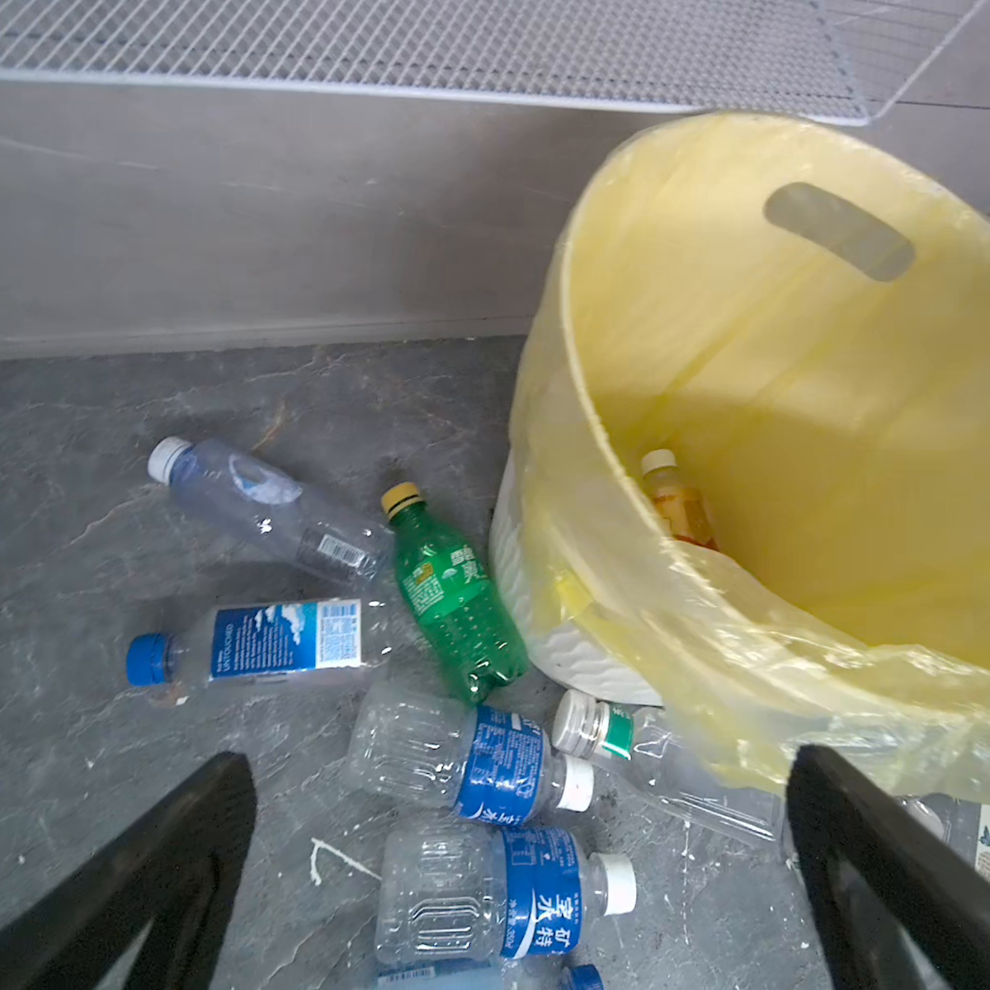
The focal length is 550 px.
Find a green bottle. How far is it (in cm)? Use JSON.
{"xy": [456, 601], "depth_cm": 39.1}
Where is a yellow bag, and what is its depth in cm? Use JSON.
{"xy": [933, 728], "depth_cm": 16.0}
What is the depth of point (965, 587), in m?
0.274
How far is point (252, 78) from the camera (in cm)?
22.4
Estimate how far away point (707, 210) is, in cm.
31.1
